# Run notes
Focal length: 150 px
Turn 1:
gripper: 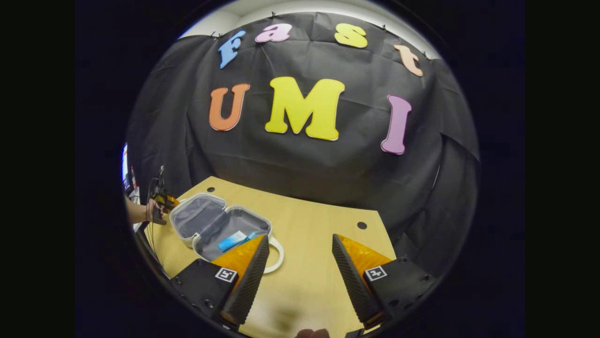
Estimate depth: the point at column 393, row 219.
0.859 m
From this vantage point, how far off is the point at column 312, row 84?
0.612 m
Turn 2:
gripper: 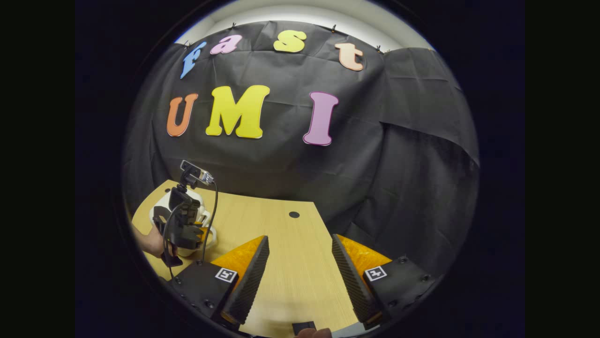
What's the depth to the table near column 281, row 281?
0.396 m
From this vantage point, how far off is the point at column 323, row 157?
0.872 m
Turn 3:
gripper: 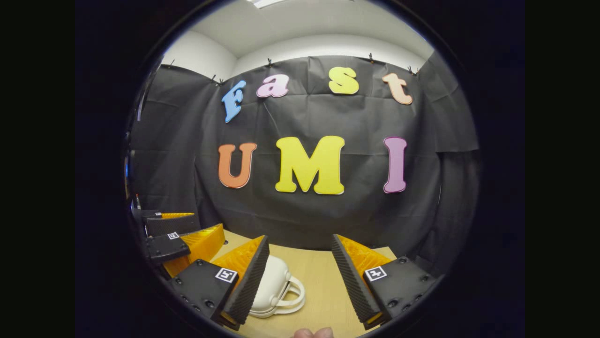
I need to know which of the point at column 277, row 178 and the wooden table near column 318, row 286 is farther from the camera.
the point at column 277, row 178
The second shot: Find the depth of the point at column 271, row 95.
0.697 m
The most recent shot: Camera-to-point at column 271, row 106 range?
0.866 m
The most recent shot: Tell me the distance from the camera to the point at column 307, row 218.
0.832 m
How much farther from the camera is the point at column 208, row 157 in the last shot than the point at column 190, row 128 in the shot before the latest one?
0.339 m
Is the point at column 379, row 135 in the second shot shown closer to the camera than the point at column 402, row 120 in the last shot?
no
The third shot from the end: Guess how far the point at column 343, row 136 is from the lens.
0.687 m
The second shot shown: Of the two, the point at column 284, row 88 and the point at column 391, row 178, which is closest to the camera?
the point at column 284, row 88
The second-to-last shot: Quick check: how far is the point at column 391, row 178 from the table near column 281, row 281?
0.909 m
